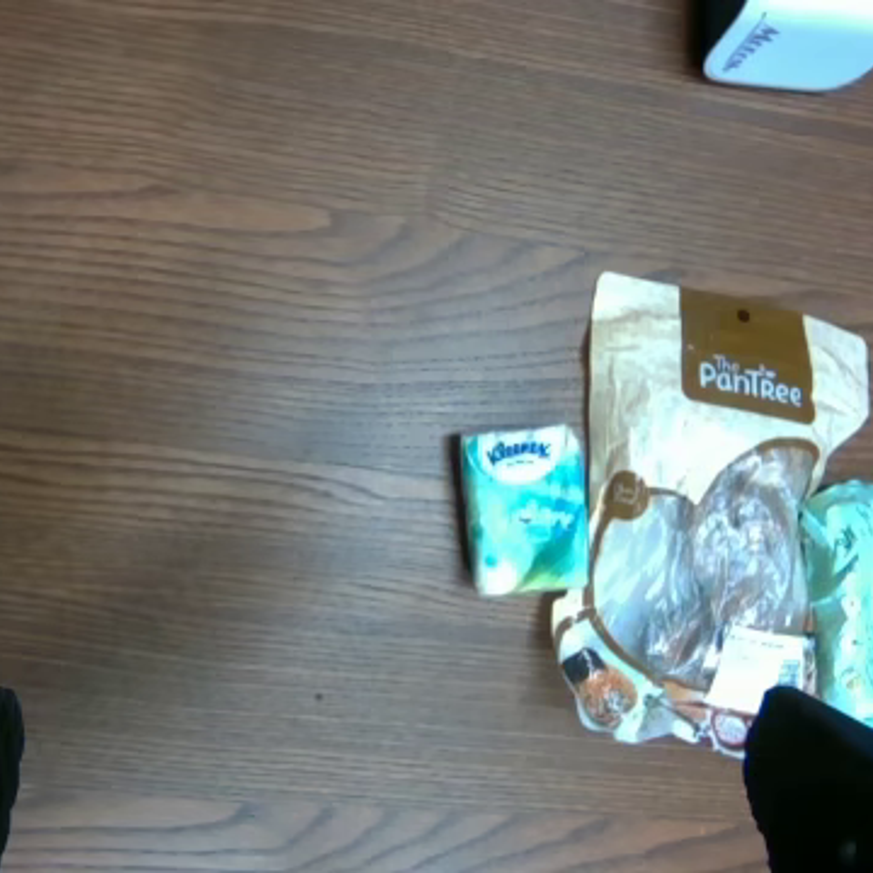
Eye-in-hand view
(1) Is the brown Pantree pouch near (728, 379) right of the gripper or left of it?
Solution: right
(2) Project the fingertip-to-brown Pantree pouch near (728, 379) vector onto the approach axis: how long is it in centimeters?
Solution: 28.5
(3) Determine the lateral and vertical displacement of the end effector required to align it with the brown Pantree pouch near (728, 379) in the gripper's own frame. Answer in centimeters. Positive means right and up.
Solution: 17.1, -7.0
